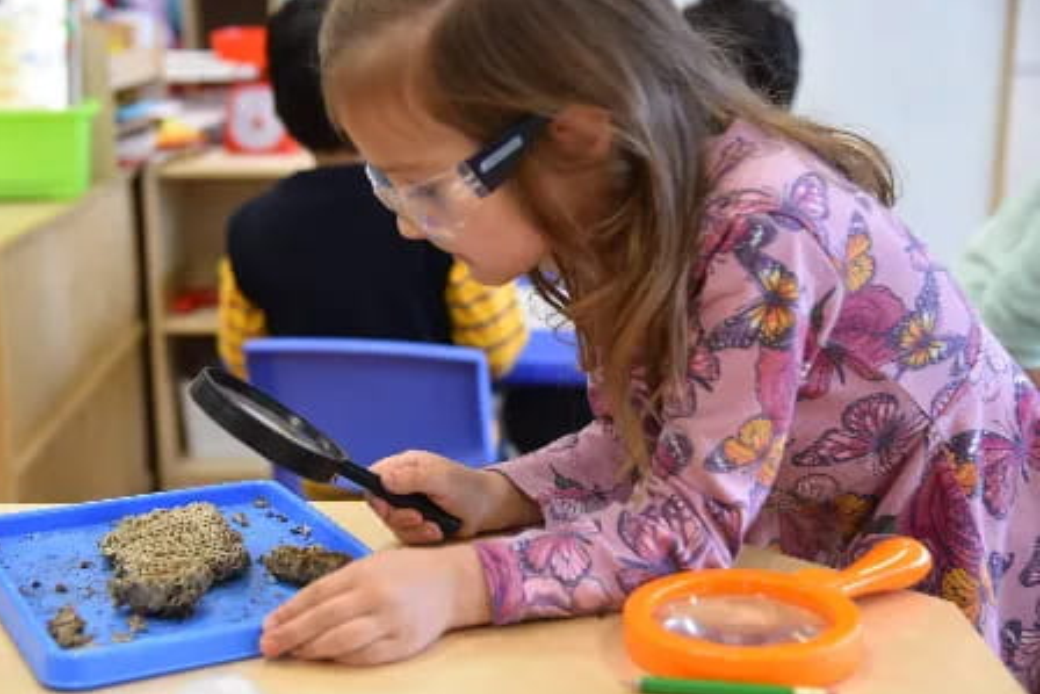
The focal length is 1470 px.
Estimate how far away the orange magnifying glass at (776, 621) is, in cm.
70.7
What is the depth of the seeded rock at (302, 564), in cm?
78.4
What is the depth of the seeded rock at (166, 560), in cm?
78.4
